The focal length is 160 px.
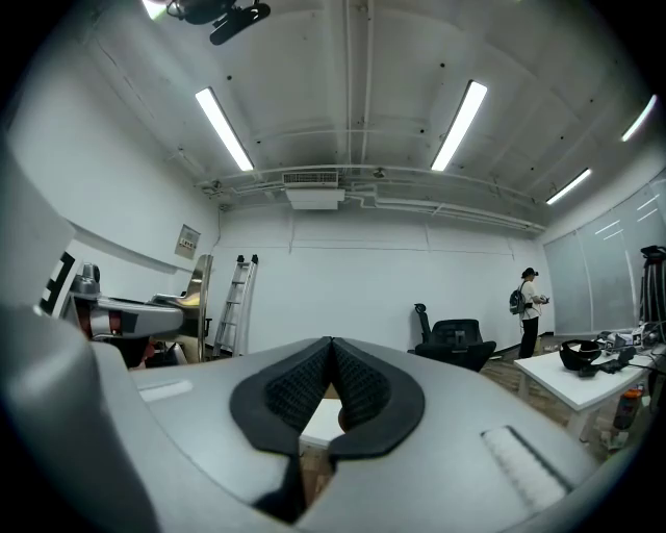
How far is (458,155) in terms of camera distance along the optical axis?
3847mm

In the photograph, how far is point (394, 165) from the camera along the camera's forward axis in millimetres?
4798

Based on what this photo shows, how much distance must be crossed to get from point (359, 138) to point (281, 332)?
662.5 cm

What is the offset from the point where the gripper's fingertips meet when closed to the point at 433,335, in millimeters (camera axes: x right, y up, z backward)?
(1352, -864, -1584)

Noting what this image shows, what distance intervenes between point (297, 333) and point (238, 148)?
18.111 feet

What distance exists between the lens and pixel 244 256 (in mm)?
5916

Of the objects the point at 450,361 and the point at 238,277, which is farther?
the point at 238,277

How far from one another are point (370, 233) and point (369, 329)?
3.254 meters

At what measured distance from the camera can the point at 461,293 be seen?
4.433 metres

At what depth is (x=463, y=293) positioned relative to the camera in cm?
442.0

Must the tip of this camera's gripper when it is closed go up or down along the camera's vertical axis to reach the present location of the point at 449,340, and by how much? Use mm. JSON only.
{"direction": "down", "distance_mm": 857}

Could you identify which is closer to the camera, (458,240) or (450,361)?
(450,361)

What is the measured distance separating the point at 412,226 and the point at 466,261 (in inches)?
96.33

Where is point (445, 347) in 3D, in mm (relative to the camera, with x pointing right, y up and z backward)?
(1316, -930, -1397)

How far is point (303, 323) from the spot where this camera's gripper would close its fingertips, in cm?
526.2

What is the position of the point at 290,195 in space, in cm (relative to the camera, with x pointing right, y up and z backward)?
(-122.7, 228.2, -494.0)

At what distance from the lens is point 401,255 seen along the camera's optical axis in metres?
5.116

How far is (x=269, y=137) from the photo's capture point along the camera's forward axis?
12.732 feet

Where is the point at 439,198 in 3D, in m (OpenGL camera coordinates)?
(4.222, 2.474, -4.983)

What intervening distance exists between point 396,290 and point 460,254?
2916 mm

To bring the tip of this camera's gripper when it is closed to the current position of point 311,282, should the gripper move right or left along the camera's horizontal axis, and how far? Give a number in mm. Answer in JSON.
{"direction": "left", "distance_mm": 540}

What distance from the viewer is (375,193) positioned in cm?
459.3

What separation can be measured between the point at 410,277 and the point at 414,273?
0.701ft

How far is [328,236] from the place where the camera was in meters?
5.689
